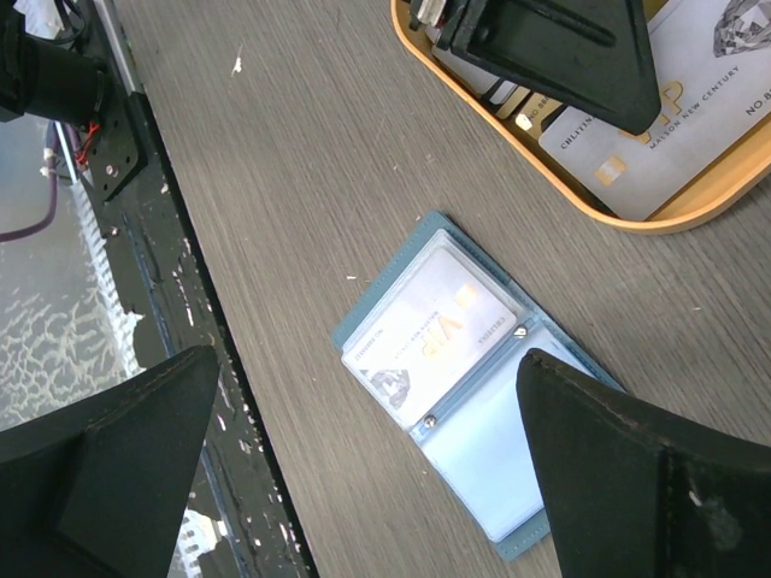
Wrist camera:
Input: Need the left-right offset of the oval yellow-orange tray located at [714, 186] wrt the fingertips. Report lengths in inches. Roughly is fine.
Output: right by 6
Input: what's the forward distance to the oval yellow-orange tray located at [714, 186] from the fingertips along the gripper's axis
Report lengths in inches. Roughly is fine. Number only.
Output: 4
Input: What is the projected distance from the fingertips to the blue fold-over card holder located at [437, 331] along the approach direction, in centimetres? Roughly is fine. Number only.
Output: 8
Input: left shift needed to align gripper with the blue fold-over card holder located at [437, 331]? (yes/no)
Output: No.
